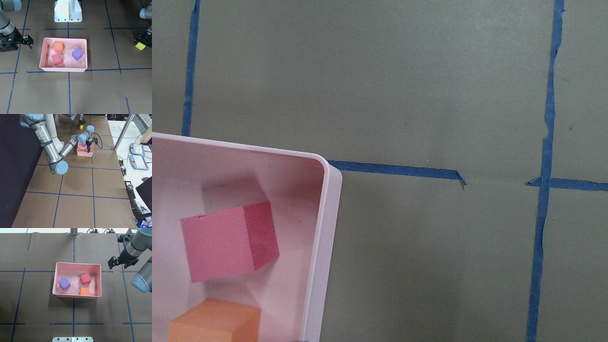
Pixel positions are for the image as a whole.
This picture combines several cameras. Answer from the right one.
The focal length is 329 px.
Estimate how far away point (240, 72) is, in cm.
37.2
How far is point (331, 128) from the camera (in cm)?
36.2
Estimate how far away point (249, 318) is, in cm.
33.9
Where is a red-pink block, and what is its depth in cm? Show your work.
Location: (230, 241)
Opposite edges: (223, 210), (237, 275)
Apparent size = √((237 − 223)² + (275 − 210)²) = 66 px
Real size ≈ 6.1 cm
Depth = focal length × real size ÷ apparent size = 329 × 6.1 ÷ 66 = 30.4 cm
